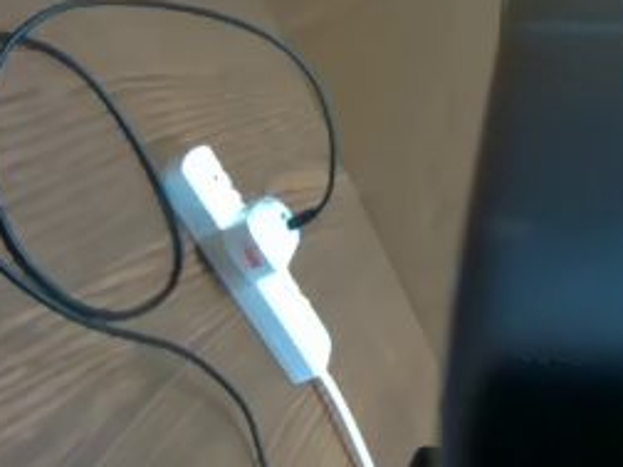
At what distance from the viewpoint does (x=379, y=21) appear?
984 mm

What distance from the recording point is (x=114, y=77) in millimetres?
637

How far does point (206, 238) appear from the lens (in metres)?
0.636

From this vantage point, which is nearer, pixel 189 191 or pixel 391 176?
pixel 189 191

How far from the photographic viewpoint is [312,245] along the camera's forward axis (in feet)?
2.740

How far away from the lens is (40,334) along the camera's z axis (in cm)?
47.0

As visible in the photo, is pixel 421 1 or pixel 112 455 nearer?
pixel 112 455

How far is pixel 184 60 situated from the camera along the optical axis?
2.465 feet

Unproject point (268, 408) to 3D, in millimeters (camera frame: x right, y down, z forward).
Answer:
(-29, 133, 635)

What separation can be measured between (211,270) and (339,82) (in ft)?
1.456

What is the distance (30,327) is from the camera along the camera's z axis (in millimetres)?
465

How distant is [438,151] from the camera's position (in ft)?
3.266

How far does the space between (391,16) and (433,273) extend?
324 millimetres

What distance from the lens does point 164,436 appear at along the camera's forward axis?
20.45 inches

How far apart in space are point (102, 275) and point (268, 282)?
154 millimetres

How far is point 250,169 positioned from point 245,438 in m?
0.276

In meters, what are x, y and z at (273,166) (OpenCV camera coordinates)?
(-0.034, -0.066, 0.828)

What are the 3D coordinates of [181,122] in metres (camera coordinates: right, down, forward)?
(-0.101, -0.091, 0.700)

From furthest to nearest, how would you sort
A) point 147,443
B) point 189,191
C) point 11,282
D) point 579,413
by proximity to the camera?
point 189,191, point 147,443, point 11,282, point 579,413

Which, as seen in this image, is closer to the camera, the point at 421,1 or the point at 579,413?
the point at 579,413

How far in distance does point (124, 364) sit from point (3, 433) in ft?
0.336

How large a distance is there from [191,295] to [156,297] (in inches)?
1.57

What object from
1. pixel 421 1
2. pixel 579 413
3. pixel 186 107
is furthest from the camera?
pixel 421 1
